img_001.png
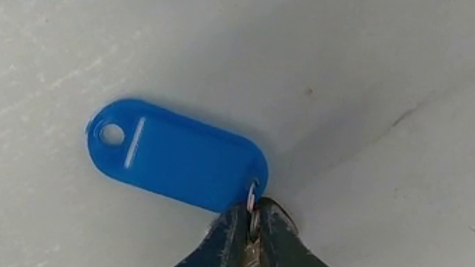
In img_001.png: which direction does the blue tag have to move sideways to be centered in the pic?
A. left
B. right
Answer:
B
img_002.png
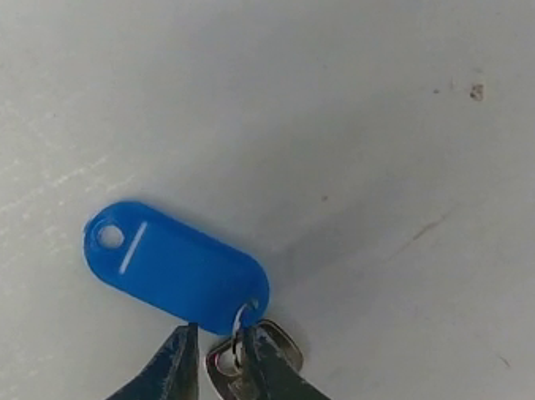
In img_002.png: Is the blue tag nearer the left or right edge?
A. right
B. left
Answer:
B
